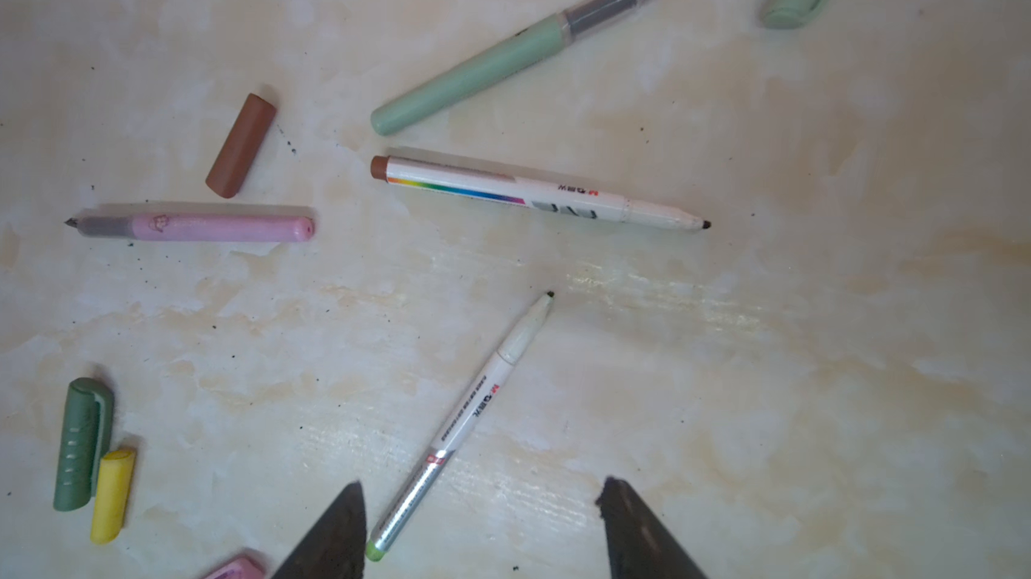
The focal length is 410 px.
In a horizontally flipped print of this photo, which half, left or right, should you tell a friend to check for the dark green cap at 81,445?
[A] left [B] right
-> [B]
Reading the photo right to left like a line of Arabic text, do you come to the brown cap at 241,145 after or before the photo's centre?
[A] after [B] before
-> [A]
